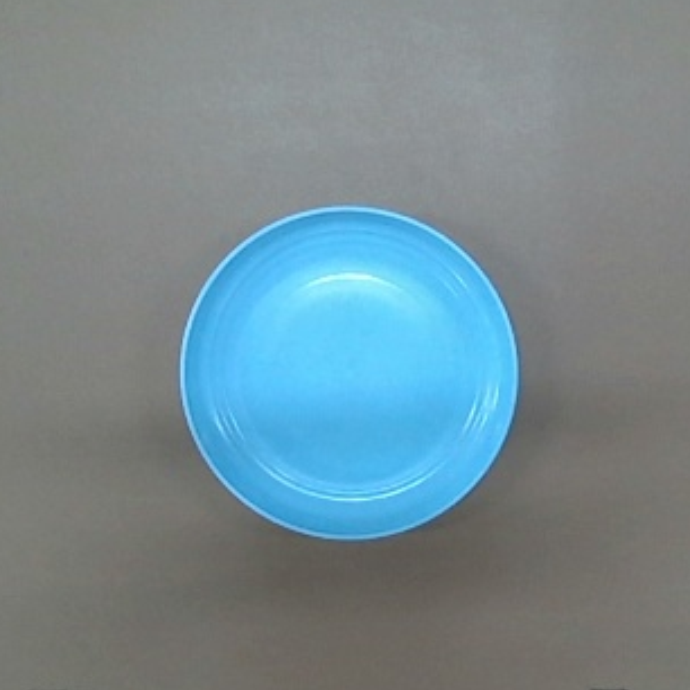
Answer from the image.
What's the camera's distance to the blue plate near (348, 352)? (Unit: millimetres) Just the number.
526
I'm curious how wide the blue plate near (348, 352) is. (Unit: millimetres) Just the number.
196
